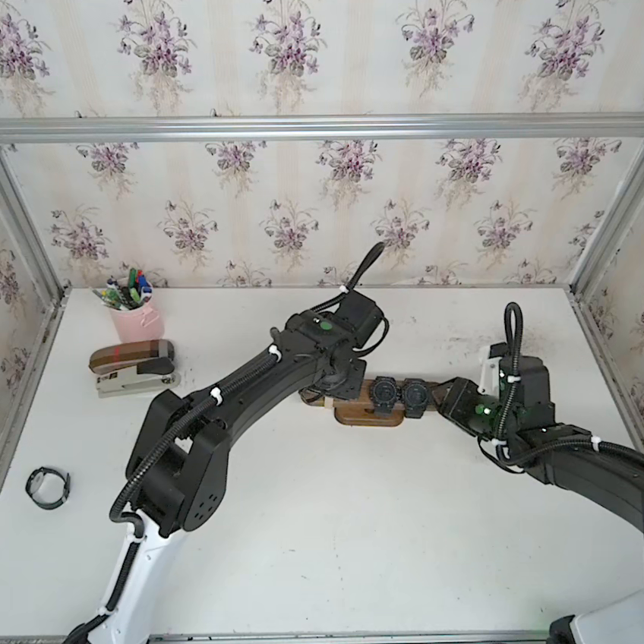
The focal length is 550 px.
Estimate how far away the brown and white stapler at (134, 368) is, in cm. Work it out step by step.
Edge pixels: (94, 374), (174, 362)
True span ≈ 15.4 cm
Apparent span = √((174 − 94)² + (374 − 362)²) = 81 px
Depth = focal length × true span / apparent span = 550 × 15.4 / 81 = 104.6 cm
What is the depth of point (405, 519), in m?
0.903
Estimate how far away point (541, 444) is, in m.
0.662
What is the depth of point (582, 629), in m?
0.637
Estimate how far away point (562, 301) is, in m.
1.216
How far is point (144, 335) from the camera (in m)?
1.095
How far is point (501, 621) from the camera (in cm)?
80.0
